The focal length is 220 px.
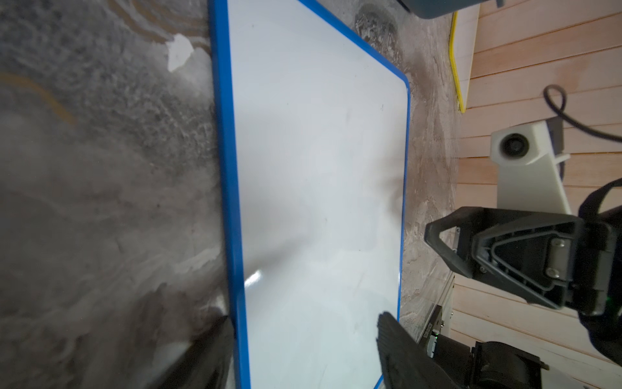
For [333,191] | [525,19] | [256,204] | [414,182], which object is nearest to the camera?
[256,204]

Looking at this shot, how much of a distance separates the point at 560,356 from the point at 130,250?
89.7 centimetres

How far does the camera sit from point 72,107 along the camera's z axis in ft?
0.189

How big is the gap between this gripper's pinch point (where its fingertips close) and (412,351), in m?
0.043

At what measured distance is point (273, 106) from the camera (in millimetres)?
105

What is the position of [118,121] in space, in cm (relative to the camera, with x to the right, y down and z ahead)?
(-5.6, -2.2, 6.5)

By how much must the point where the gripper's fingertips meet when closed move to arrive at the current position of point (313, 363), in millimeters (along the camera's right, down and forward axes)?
(6, 54, 52)

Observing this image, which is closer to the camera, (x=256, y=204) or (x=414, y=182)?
(x=256, y=204)

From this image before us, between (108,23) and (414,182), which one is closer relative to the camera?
(108,23)

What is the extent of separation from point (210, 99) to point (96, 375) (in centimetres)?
9.1

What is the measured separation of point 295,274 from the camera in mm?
127

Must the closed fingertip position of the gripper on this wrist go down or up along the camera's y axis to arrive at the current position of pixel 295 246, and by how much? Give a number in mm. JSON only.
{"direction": "up", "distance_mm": 25}

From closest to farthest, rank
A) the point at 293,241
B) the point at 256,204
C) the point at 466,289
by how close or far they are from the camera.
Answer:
the point at 256,204
the point at 293,241
the point at 466,289

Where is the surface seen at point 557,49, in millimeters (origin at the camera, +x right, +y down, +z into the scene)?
(531, -296, 459)

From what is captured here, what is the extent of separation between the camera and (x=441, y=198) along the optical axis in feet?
1.333

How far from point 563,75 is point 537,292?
563 mm

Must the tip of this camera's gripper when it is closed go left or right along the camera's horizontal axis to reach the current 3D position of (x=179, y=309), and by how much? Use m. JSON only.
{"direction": "left", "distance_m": 0.047}

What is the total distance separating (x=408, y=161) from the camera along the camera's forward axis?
255 millimetres

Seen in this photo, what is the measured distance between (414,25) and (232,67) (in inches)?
9.52

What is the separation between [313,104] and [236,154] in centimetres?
5.8

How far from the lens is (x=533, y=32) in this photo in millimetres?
477

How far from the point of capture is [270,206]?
0.109 metres

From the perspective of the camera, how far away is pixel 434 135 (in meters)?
0.332

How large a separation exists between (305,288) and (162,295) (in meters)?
0.079

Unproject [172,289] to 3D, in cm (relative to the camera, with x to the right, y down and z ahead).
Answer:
(-4.8, 3.1, 7.9)

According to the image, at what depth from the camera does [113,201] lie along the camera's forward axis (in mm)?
65

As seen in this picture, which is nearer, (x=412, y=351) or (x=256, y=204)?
(x=412, y=351)
